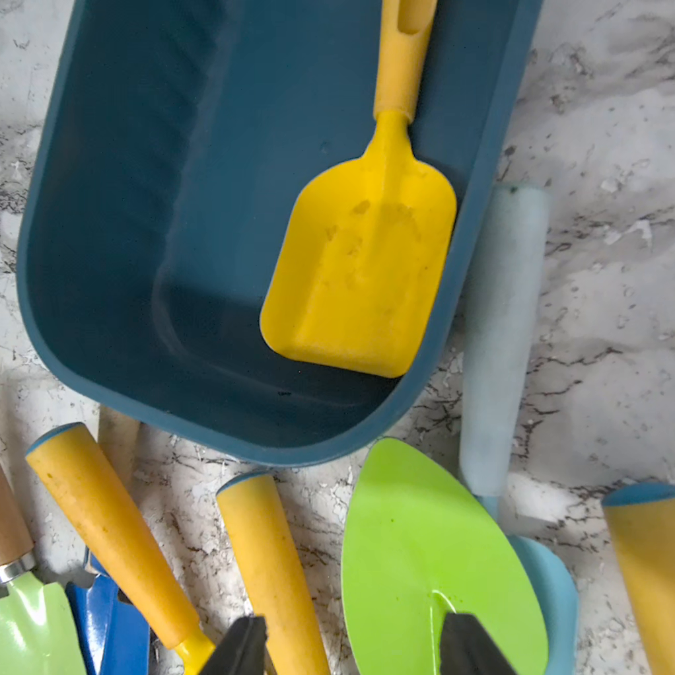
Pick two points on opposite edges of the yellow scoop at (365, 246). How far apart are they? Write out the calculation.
Real size ≈ 12.1 cm
Opposite edges: (329, 365), (423, 61)
Size in the image = √((423 - 329)² + (365 - 61)²) = 318 px
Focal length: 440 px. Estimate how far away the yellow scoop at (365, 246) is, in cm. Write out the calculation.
Distance from the camera = focal length × real size / size in the image = 440 × 12.1 / 318 = 16.7 cm
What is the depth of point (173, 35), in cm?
20.0
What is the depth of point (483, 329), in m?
0.152
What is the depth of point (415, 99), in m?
0.183
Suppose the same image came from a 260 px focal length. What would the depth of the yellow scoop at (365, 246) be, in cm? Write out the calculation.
Distance from the camera = focal length × real size / size in the image = 260 × 12.1 / 318 = 9.9 cm
